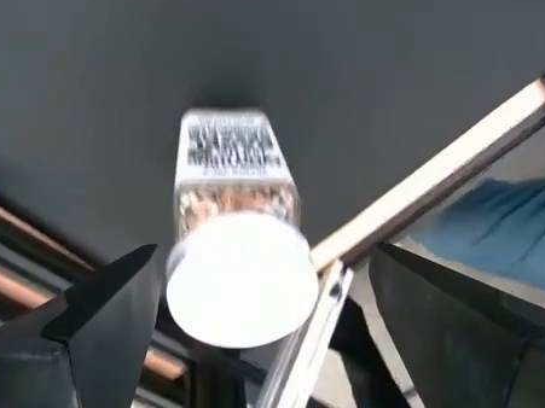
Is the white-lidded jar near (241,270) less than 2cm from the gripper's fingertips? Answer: Yes.
